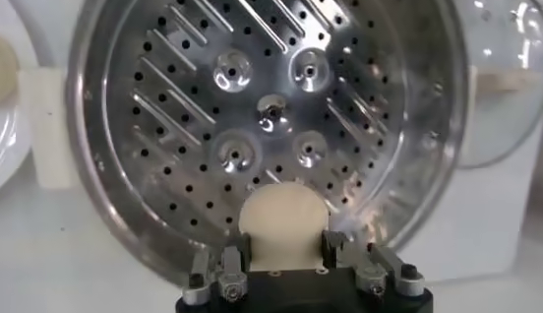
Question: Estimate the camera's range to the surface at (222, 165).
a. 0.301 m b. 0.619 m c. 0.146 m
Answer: a

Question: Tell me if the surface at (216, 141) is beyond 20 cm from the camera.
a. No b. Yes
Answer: b

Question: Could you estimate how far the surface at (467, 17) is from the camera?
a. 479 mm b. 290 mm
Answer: a

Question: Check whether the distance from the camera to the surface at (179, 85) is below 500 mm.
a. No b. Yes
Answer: b

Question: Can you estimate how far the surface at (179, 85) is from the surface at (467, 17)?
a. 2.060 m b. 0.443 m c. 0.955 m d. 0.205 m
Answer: b

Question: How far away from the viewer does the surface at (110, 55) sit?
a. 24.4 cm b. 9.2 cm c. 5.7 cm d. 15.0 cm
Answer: a

